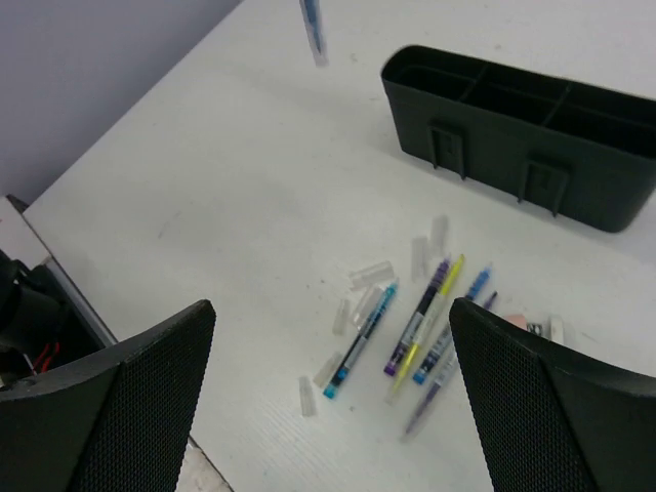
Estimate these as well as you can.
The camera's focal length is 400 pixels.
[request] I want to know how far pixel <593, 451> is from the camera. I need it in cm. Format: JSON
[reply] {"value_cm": 6.7}
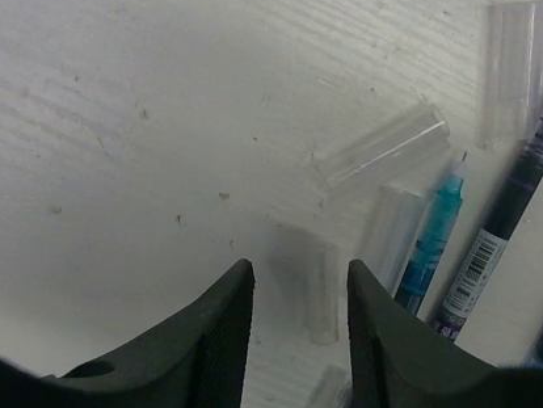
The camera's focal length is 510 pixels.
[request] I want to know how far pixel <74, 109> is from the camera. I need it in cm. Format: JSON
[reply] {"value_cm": 15.2}
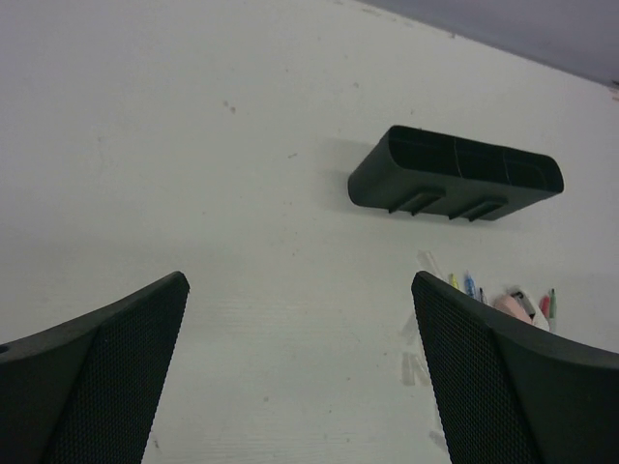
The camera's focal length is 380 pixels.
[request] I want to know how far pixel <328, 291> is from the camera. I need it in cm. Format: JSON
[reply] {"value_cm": 40.4}
